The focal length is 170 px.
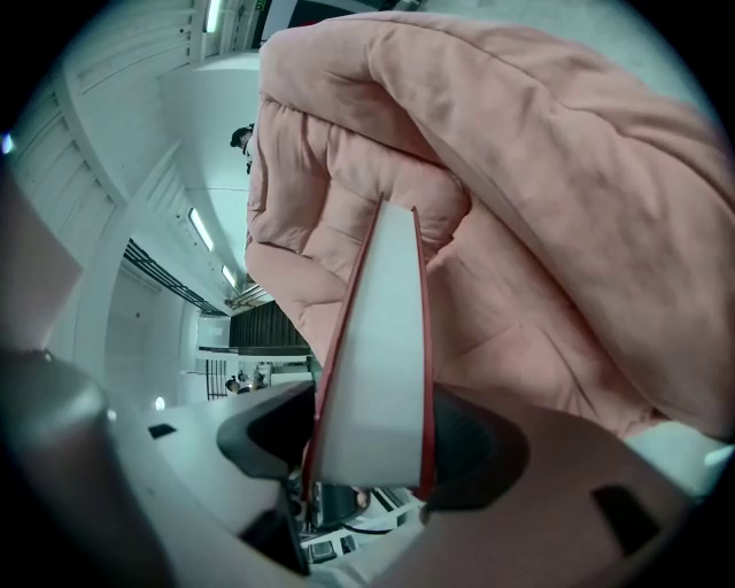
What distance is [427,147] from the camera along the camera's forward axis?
0.197 meters

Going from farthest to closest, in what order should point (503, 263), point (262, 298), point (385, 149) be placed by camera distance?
point (262, 298) → point (385, 149) → point (503, 263)

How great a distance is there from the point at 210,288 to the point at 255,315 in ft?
4.305

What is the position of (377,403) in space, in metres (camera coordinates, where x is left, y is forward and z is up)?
(-0.004, 0.082, -0.055)

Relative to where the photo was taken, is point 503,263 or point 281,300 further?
point 281,300

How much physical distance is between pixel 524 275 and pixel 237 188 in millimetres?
3626

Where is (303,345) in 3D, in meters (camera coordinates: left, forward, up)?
(1.229, 3.073, -0.879)

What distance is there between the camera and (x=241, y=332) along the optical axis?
4.300 meters

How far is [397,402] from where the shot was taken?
0.083 m

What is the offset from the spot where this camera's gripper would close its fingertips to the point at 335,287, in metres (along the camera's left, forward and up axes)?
(0.084, 0.357, 0.081)

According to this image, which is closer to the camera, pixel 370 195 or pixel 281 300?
pixel 370 195

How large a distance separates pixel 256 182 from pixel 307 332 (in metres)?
0.398

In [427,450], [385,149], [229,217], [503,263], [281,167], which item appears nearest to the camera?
[427,450]

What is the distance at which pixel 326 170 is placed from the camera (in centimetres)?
30.5

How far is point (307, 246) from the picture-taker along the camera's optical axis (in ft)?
1.446

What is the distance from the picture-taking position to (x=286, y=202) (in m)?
0.344

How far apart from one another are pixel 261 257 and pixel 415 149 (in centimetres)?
48.5

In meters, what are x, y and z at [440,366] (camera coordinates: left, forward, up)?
(-0.136, 0.308, -0.132)

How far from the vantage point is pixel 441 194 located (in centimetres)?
24.6

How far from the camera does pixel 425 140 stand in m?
0.185

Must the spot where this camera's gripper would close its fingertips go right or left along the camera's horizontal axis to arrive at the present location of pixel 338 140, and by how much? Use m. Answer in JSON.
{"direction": "left", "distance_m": 0.050}

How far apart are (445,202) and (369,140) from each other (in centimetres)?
16.7

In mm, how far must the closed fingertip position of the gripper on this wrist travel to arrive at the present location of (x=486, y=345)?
239

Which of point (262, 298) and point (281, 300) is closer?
point (281, 300)

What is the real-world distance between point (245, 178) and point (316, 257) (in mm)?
3023

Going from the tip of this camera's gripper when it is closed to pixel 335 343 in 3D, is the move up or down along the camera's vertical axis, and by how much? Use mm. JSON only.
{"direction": "up", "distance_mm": 27}

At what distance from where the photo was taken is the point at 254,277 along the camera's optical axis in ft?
1.635
